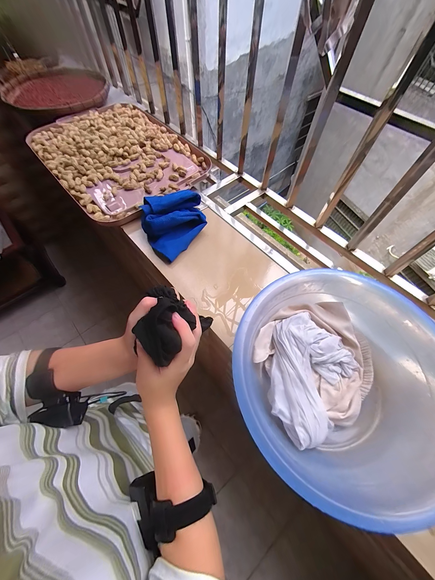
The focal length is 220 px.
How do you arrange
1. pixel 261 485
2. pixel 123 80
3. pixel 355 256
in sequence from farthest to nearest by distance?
pixel 123 80 → pixel 261 485 → pixel 355 256

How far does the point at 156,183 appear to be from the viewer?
66.9cm

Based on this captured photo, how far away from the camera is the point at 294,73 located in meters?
0.455

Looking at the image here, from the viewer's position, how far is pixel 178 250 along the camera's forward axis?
1.795ft

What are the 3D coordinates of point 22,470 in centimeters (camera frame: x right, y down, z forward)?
(-19.3, 17.9, 21.4)

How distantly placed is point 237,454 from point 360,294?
44.11 inches

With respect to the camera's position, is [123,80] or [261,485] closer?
[261,485]

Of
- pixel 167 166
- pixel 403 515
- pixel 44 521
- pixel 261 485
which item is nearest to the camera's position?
pixel 44 521

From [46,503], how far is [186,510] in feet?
0.471

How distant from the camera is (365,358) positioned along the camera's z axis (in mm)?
412

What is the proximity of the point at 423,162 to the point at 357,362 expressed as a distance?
0.373 m

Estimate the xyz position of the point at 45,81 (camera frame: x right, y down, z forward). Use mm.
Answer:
(-755, -913, 944)

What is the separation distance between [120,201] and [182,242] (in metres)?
0.242

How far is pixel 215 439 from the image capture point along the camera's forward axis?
117.3 cm

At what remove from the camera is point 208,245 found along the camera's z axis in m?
1.046

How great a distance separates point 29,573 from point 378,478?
1.288 ft

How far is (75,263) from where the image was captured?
175.4 cm

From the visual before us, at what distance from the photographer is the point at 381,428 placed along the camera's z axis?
14.54 inches

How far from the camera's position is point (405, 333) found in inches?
15.34

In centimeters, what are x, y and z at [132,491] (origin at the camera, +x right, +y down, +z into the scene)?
(-11.2, 26.6, 28.5)

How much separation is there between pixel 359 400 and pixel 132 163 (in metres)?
0.870

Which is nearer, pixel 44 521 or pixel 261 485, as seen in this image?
pixel 44 521

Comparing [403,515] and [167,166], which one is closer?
[403,515]
